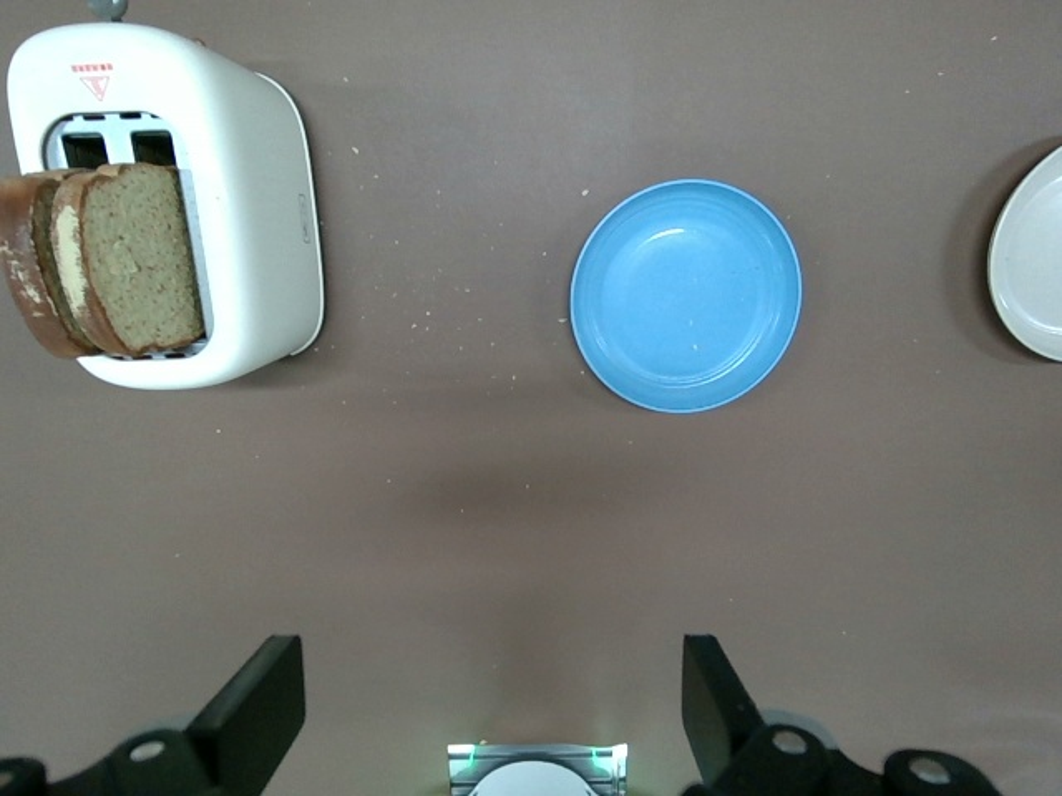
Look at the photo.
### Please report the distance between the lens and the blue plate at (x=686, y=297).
Approximately 0.566 m.

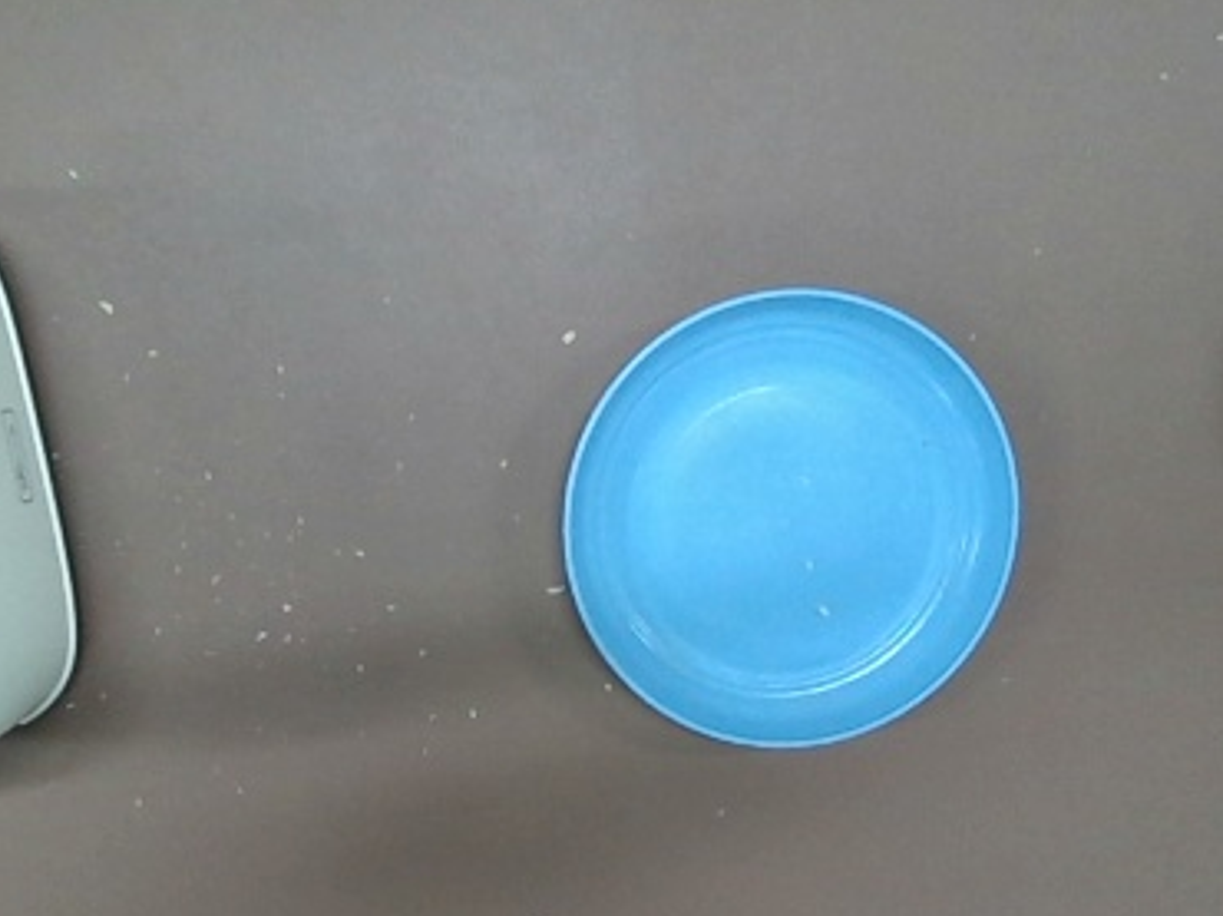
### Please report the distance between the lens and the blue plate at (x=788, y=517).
Approximately 0.570 m.

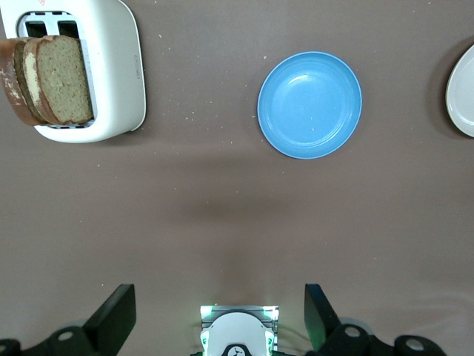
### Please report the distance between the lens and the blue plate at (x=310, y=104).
Approximately 0.558 m.

